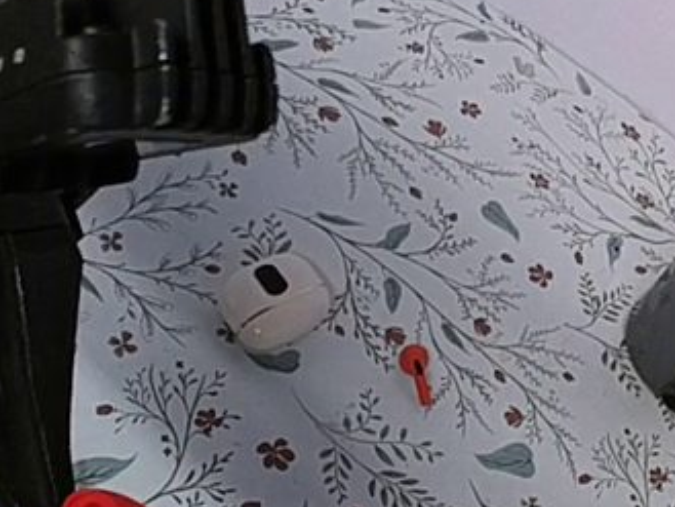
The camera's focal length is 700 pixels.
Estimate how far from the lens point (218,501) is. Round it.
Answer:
30 cm.
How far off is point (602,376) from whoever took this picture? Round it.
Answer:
39 cm.
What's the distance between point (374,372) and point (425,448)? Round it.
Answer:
5 cm.
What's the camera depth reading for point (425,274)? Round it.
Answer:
40 cm.
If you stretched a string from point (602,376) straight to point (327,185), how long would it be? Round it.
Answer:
20 cm.
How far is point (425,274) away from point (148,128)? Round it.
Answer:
33 cm.
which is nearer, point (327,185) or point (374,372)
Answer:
Point (374,372).
